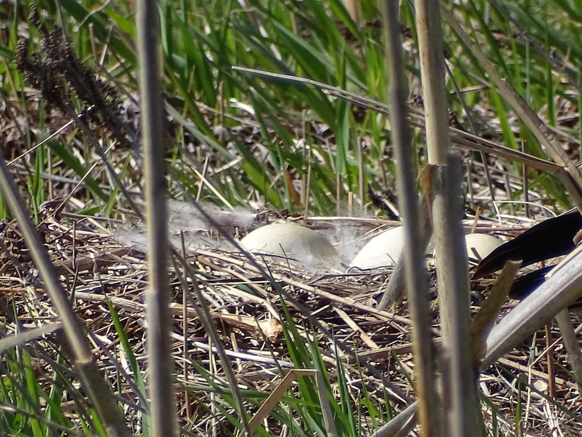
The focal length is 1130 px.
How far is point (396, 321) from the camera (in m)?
0.827
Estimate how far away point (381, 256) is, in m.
0.933
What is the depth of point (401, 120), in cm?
50.7
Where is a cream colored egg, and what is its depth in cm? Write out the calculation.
Location: (290, 243)
Endpoints: (242, 238), (337, 252)
Span in pixels = sqrt((337 - 242)^2 + (252 - 238)^2) = 96 px
Physical span: about 8.1 cm
Distance from the camera = focal length * physical span / span in pixels = 1130 * 8.1 / 96 = 95.3 cm
